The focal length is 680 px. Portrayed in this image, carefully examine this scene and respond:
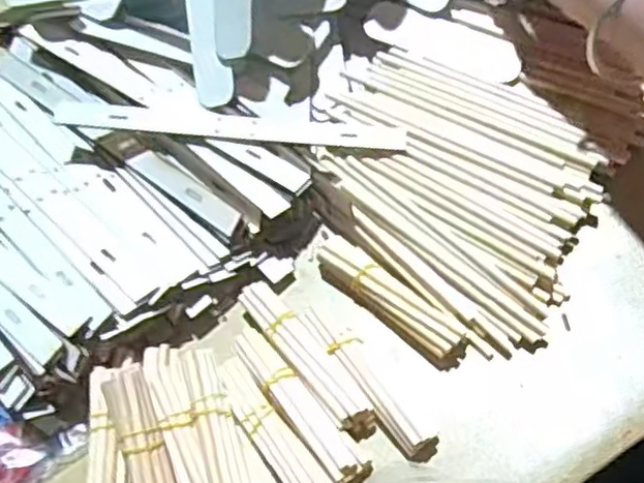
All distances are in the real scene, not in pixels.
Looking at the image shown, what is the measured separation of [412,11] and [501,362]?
0.234m

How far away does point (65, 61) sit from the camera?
0.464 meters

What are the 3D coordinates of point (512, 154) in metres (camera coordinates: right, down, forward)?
(0.116, -0.052, 0.406)

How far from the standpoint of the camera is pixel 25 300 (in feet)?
1.295

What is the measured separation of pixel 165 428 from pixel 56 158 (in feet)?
0.597

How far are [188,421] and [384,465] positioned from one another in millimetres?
105

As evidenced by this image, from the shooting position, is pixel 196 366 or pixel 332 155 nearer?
pixel 196 366

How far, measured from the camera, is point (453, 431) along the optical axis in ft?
1.196

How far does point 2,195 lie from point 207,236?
4.44 inches

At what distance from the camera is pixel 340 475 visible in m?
0.352

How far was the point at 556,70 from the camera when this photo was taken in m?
0.434

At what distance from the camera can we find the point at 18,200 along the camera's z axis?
0.427 m

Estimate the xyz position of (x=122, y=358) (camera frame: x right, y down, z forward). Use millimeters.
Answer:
(-107, 67, 401)

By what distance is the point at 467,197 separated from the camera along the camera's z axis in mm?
402

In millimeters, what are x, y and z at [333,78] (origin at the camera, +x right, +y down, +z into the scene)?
(11, -101, 454)

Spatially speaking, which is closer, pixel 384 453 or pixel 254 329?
pixel 384 453

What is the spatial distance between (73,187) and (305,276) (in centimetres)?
14.0

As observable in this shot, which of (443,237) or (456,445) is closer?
(456,445)

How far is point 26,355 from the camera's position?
1.252ft

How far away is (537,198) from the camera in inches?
15.38

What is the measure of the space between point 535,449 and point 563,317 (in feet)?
0.262
